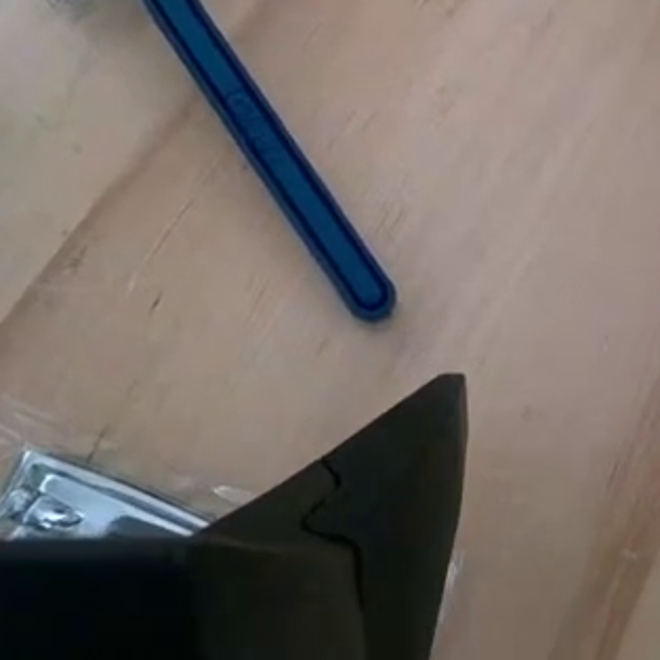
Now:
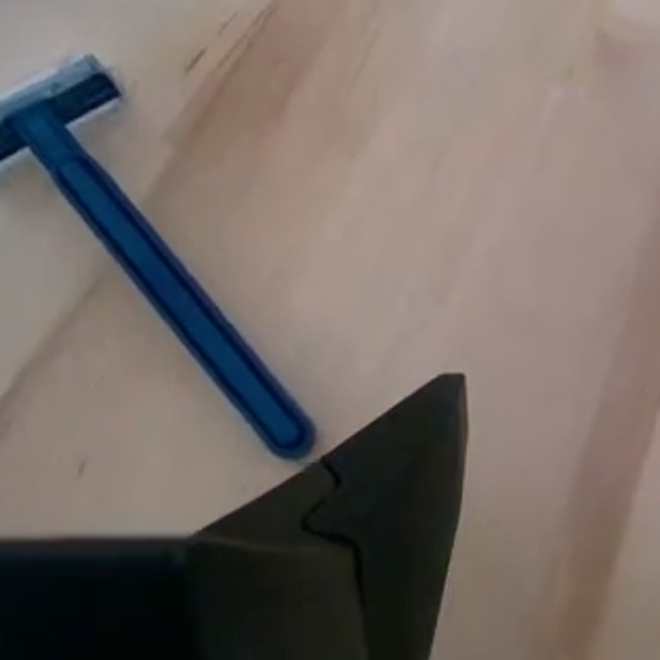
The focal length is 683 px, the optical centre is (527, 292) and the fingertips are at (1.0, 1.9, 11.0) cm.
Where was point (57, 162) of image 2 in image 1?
out of view
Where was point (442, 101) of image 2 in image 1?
out of view
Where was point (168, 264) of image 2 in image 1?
[256, 101]
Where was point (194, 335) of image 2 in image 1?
[279, 178]
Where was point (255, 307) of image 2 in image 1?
[342, 161]
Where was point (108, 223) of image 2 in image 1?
[197, 52]
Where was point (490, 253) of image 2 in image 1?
[586, 140]
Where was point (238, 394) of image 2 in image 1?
[323, 244]
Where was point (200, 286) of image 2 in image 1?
[287, 129]
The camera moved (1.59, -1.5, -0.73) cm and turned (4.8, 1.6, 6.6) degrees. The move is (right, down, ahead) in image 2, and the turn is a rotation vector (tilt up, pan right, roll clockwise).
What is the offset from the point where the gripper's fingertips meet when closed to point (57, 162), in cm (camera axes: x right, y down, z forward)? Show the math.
In image 1: out of view, so can't triangulate
Estimated depth ≈ 15.3 cm
Right of the camera = (x − centre x) × depth / focal length = (57 − 527) × 15.3 / 683 = -10.5 cm
Down from the camera = (y − centre y) × depth / focal length = (162 − 292) × 15.3 / 683 = -2.9 cm
From the fingertips = (right, down, depth) − fingertips = (-10.5, -2.9, 15.3) − (1.0, 1.9, 11.0) = (-11.5, -4.8, 4.3) cm
Between the fingers? no
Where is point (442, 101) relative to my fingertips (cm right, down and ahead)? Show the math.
In image 1: out of view, so can't triangulate
Estimated depth ≈ 19.1 cm
Right of the camera = (x − centre x) × depth / focal length = (442 − 527) × 19.1 / 683 = -2.4 cm
Down from the camera = (y − centre y) × depth / focal length = (101 − 292) × 19.1 / 683 = -5.3 cm
From the fingertips = (right, down, depth) − fingertips = (-2.4, -5.3, 19.1) − (1.0, 1.9, 11.0) = (-3.4, -7.2, 8.1) cm
Between the fingers? no
